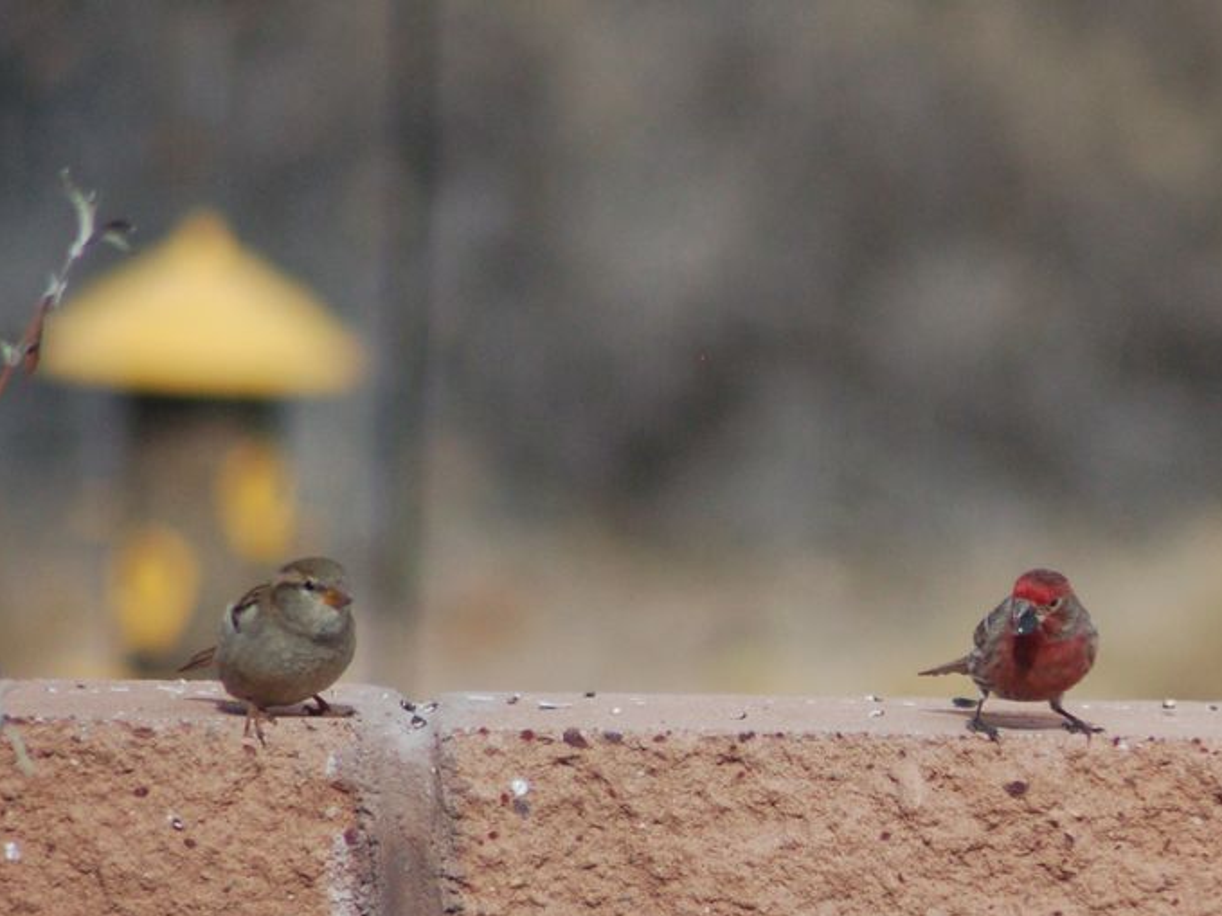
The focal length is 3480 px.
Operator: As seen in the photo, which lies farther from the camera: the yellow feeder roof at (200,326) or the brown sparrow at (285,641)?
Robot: The yellow feeder roof, I'd say.
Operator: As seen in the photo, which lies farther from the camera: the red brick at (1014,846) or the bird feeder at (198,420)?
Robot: The bird feeder, I'd say.
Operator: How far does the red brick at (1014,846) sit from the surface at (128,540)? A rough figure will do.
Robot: Roughly 67cm in a straight line.
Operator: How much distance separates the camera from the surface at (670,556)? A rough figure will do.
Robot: Its depth is about 169cm.
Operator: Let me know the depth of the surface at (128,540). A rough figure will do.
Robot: 175cm from the camera.
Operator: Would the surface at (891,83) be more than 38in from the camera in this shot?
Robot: yep
